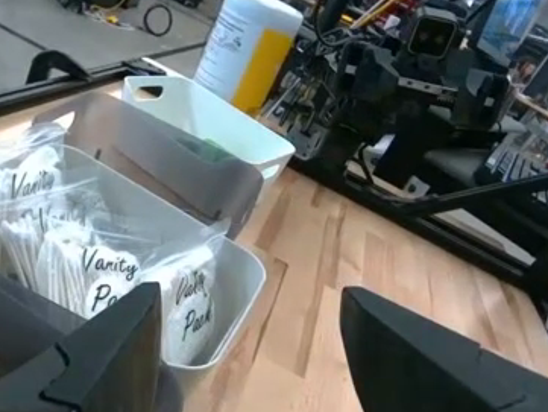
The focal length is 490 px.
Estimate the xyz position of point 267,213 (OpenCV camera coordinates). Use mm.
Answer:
(-8, 8, 503)

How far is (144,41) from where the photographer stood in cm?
314.5

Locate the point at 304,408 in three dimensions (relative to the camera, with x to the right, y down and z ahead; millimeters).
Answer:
(19, 134, 327)

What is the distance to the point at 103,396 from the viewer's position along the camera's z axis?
0.06m

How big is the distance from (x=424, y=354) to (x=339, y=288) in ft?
1.24

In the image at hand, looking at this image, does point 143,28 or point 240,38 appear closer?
point 240,38

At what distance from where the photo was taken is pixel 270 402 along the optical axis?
31.8 centimetres

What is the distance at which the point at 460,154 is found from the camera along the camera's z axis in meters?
0.79

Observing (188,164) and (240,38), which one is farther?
(240,38)

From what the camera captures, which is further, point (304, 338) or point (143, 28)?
point (143, 28)

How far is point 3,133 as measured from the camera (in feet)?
1.37

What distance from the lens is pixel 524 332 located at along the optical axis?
530 mm

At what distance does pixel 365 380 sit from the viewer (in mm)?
96

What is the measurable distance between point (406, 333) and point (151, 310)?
0.04m

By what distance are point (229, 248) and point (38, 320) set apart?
0.16m

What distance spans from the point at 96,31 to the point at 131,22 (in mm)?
439

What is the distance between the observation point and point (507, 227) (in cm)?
80.6

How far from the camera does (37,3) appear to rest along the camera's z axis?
9.692 ft

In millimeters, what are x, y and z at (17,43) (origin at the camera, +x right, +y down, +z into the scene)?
(-1334, -849, 2416)

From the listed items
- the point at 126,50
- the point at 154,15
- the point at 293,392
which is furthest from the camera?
the point at 154,15

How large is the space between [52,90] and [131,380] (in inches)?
19.98

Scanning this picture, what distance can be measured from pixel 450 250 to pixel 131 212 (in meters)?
0.42

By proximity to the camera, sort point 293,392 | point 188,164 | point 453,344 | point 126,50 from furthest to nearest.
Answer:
point 126,50, point 188,164, point 293,392, point 453,344
